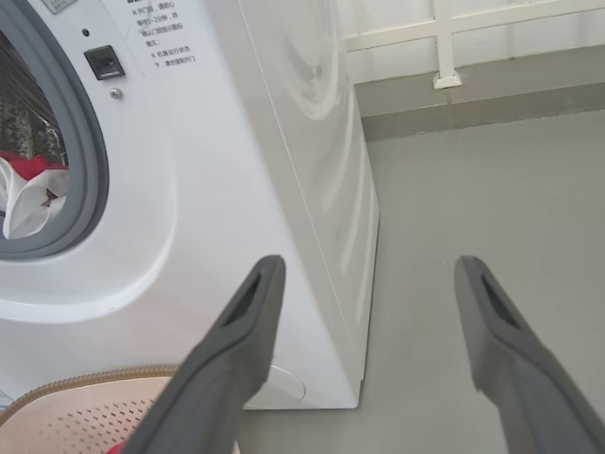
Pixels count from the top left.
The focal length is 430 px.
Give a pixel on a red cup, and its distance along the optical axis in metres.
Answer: No red cup in view
hey which is further back, the spot at (x=581, y=254) or the spot at (x=588, y=188)
Answer: spot at (x=588, y=188)
Pick the nearer of the spot at (x=137, y=129) and the white railing located at (x=591, y=1).
Answer: spot at (x=137, y=129)
Depth comparison between the spot at (x=242, y=4) and the spot at (x=237, y=246): which is farther?
Answer: spot at (x=237, y=246)
Find the grey gasket. Give the pixel, then the depth in metres.
Answer: (x=88, y=161), 0.370 meters
